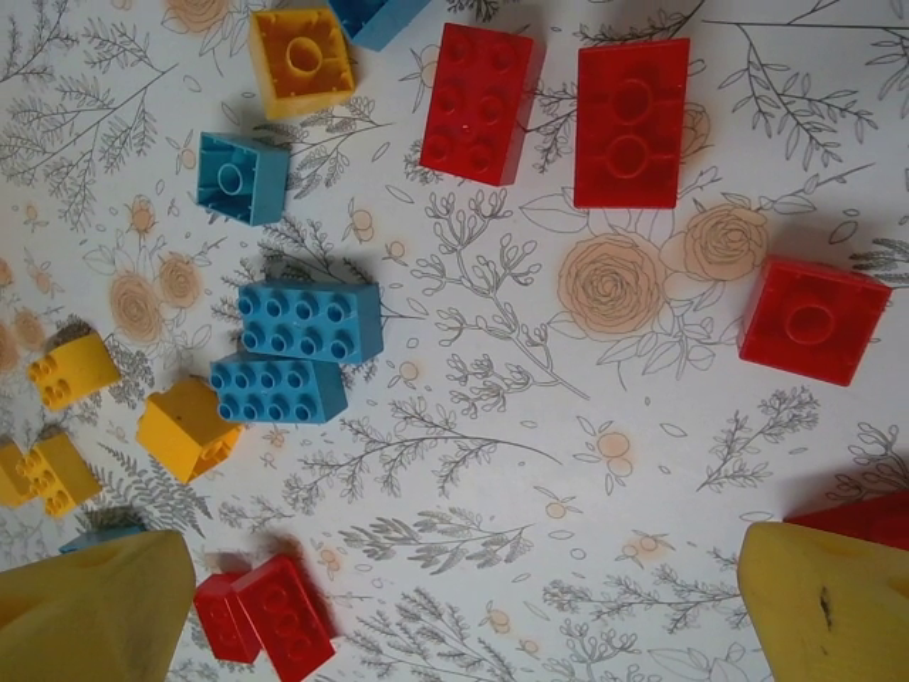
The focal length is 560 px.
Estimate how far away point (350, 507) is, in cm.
29.2
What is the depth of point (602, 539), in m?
0.239
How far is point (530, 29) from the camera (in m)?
0.192
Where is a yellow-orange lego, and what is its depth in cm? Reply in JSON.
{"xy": [185, 432], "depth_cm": 27.7}
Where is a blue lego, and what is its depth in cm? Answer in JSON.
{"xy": [242, 171], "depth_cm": 23.1}
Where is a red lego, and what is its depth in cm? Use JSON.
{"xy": [629, 84], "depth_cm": 16.5}
